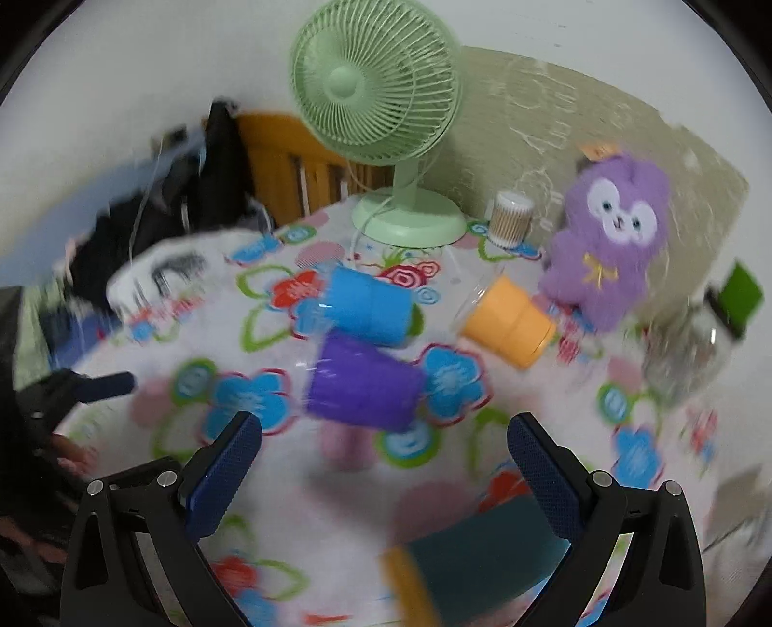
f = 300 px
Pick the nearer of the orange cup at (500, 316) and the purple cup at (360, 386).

The purple cup.

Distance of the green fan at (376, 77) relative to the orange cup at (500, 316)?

25.0 centimeters.

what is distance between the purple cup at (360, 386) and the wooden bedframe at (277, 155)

74.5 centimeters.

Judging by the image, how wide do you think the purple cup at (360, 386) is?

7.0 centimeters.

